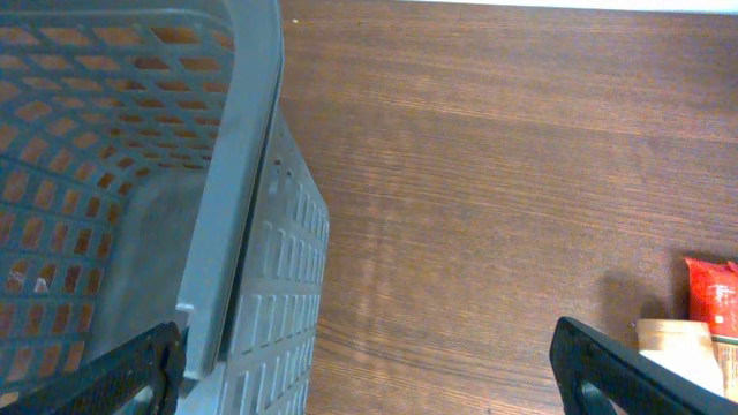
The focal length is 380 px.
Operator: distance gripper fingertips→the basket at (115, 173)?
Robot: 381 mm
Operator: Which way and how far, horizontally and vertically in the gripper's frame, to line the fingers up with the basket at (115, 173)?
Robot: left: 255 mm / down: 60 mm
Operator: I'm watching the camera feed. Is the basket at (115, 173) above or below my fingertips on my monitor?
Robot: above
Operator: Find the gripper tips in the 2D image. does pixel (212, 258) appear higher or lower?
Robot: higher
